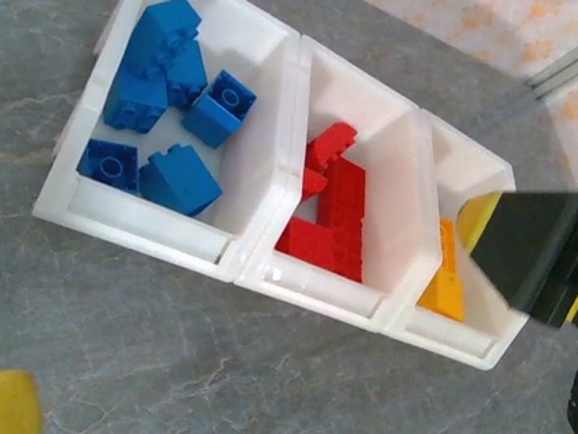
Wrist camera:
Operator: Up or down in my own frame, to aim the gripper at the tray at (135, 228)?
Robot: down
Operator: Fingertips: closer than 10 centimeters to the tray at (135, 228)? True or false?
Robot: false
